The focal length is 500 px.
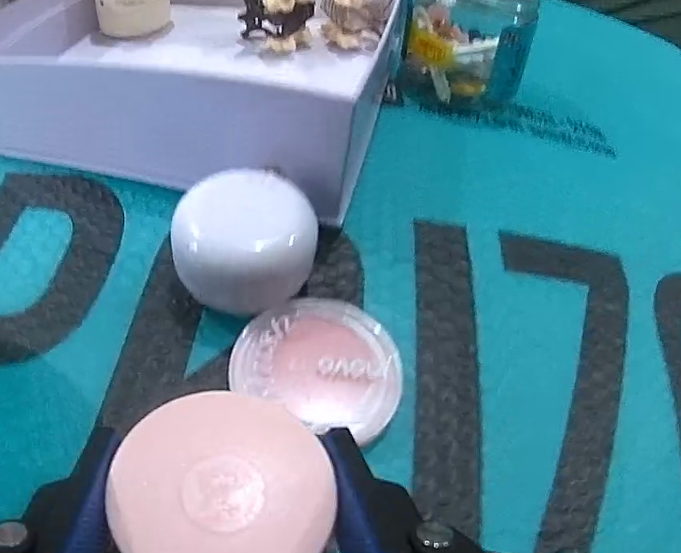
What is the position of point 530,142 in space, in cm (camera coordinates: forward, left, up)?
(26.9, -11.4, 7.7)

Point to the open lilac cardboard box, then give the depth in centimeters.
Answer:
[143,108], 17.6 centimeters

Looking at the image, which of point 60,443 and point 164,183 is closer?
point 60,443

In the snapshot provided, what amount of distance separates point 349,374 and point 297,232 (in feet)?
0.16

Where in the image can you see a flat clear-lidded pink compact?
(316, 369)

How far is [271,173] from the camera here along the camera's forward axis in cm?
18.6

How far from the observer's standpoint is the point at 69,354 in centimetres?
15.1

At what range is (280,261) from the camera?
155mm

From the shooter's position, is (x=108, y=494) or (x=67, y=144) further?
(x=67, y=144)

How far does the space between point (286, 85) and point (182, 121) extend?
46 mm

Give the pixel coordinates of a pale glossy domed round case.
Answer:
(244,240)

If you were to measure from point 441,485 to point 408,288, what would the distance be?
7.5 centimetres

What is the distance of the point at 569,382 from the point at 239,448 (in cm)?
13.5

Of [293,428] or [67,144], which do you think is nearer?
[293,428]

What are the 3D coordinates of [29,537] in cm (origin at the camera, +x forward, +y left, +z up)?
(6.2, 4.9, -4.4)

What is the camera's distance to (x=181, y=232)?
156mm

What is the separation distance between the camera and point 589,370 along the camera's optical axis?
17.8 cm

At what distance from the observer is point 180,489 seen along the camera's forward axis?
0.09 metres

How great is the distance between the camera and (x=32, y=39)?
0.805 ft

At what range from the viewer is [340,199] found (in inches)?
7.52
